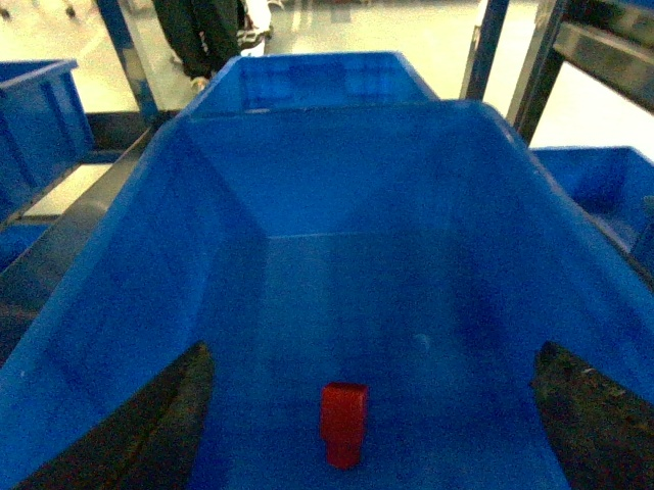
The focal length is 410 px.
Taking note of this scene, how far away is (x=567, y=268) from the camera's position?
0.265 m

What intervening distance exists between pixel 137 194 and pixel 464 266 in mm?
342

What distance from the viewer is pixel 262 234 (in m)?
0.521

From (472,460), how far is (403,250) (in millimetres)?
246

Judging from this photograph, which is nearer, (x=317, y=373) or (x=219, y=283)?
(x=317, y=373)

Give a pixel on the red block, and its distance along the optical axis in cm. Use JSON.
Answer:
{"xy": [344, 423], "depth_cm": 28.0}

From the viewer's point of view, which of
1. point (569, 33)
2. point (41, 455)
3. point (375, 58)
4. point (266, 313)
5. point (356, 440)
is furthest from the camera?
point (375, 58)

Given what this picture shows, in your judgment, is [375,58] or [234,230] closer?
[234,230]

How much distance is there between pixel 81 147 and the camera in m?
0.840

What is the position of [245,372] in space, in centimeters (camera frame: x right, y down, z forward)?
(-8.1, 11.0, 38.6)

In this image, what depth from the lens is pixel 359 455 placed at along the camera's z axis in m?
0.311

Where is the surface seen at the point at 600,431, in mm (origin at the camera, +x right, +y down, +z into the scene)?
(51, 33, 78)

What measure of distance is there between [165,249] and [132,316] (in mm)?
79

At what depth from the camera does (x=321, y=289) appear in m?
0.460

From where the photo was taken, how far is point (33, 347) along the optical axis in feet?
0.690

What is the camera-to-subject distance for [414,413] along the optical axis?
345mm

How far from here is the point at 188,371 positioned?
8.3cm

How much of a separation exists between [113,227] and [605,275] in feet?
1.030
